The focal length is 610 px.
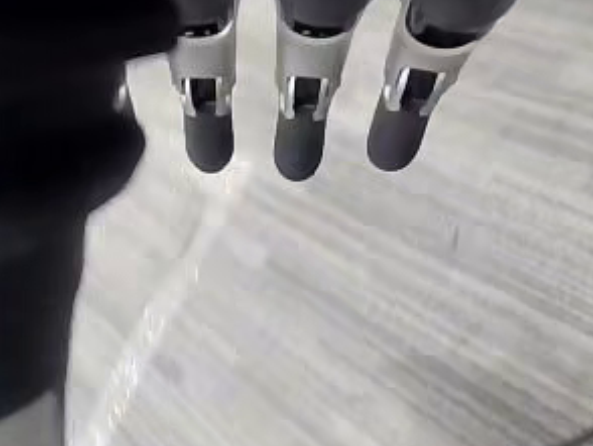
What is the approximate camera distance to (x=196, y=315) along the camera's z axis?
832mm

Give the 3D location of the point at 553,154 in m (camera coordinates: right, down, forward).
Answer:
(0.258, -0.067, 0.668)

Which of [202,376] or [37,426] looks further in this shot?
[202,376]

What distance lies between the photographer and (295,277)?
0.773m

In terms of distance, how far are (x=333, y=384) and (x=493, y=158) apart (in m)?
0.303

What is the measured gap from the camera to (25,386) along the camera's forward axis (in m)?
0.063

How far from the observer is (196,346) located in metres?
0.816

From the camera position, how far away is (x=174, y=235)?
2.951 ft

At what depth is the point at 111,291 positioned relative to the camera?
92.9 centimetres

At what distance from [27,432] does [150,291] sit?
0.848m

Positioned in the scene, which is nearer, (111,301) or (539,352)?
(539,352)

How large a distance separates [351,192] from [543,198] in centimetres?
21.3

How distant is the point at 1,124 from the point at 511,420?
24.88 inches

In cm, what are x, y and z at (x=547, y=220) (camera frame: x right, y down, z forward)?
(24.8, 0.0, 65.0)

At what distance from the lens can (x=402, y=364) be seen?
672 mm

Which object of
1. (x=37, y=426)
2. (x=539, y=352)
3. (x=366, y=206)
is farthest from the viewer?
(x=366, y=206)

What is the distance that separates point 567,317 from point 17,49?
63.7 cm

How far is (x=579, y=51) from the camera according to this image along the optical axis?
0.687m

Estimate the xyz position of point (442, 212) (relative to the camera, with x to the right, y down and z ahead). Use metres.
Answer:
(0.159, -0.009, 0.706)

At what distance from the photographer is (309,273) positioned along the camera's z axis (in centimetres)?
76.5

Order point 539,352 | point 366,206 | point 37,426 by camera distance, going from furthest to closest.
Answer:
point 366,206 → point 539,352 → point 37,426

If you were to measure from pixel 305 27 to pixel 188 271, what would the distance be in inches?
29.71

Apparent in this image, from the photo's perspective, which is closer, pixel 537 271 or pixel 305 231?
pixel 537 271
